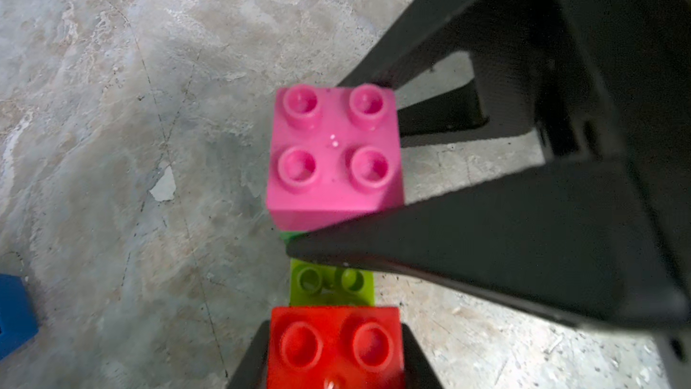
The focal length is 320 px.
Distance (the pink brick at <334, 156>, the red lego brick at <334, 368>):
2 inches
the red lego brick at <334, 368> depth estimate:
3 inches
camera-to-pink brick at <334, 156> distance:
3 inches
